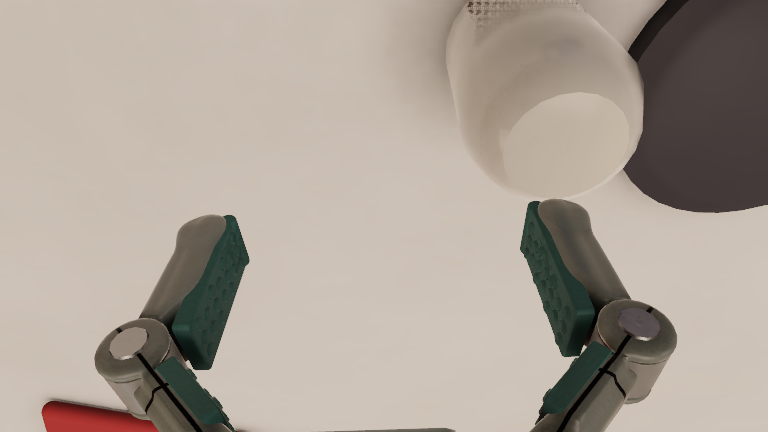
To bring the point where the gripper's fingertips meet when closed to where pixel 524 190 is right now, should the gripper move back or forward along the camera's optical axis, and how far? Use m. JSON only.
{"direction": "forward", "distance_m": 0.046}

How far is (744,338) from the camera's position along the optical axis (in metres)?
0.367

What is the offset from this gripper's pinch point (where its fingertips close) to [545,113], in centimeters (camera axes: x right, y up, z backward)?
(5.1, 3.5, -2.7)

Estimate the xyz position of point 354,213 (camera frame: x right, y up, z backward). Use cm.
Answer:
(-1.8, 0.2, -29.7)

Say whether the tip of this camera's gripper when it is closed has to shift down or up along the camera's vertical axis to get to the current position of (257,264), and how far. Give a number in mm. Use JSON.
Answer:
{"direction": "down", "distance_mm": 30}

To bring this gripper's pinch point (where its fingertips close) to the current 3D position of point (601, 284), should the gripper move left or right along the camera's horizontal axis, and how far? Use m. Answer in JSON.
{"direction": "right", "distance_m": 0.042}

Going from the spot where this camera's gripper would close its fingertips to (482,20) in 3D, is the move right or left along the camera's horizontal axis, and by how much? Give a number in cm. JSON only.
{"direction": "right", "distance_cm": 3.9}

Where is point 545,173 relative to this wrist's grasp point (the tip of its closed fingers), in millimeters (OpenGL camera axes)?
(55, 18, -41)

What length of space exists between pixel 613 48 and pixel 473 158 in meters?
0.056

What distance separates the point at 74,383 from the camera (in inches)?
16.93

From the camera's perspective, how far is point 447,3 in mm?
217

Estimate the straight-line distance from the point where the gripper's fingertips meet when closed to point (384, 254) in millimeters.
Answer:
200

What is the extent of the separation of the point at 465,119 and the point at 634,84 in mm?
54

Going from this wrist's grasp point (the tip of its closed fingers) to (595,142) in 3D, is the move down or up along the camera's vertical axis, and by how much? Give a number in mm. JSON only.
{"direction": "up", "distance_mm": 27}

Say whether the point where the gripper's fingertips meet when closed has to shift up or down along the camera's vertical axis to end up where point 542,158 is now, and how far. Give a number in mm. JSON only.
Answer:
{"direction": "up", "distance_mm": 22}

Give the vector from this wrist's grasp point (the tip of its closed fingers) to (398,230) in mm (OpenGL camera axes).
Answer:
(10, -6, -185)

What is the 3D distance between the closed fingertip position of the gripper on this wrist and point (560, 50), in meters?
0.082

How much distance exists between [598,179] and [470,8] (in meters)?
0.095

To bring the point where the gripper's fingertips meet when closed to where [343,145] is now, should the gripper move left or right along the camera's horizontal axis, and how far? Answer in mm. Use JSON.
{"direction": "left", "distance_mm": 22}

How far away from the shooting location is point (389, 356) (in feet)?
1.288
